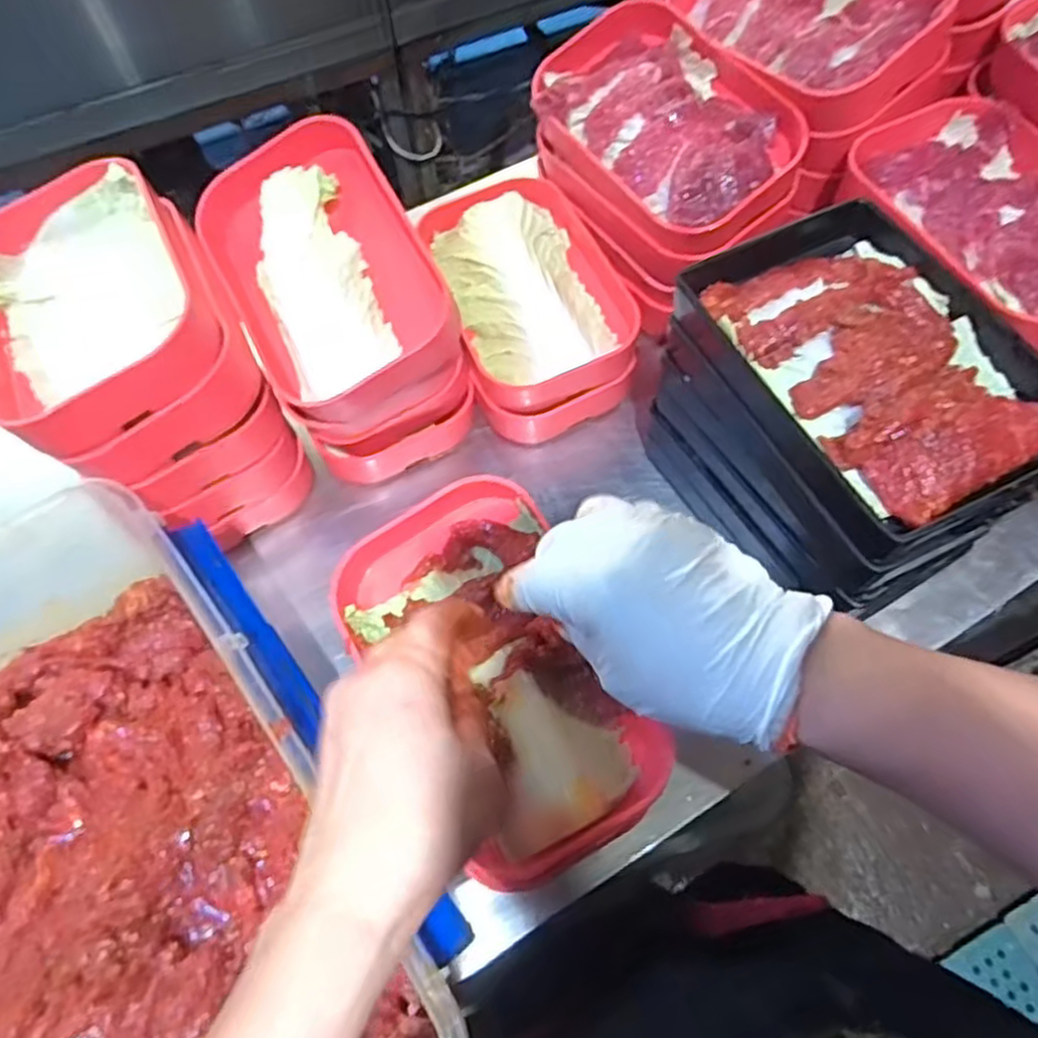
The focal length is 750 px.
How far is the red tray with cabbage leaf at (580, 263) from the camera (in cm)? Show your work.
Endpoints: (487, 186), (578, 396)
True span ≈ 17.1 cm
Apparent span = sqrt((578 - 487)^2 + (396 - 186)^2) = 229 px
Depth = focal length * true span / apparent span = 750 * 17.1 / 229 = 56.0 cm
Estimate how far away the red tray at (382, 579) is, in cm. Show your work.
Endpoints: (402, 513), (599, 849)
True span ≈ 20.6 cm
Apparent span = sqrt((599 - 402)^2 + (849 - 513)^2) = 389 px
Depth = focal length * true span / apparent span = 750 * 20.6 / 389 = 39.7 cm
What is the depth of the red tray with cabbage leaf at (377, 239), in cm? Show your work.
Endpoints: (261, 145), (403, 411)
True span ≈ 19.3 cm
Apparent span = sqrt((403 - 261)^2 + (411 - 145)^2) = 302 px
Depth = focal length * true span / apparent span = 750 * 19.3 / 302 = 47.9 cm
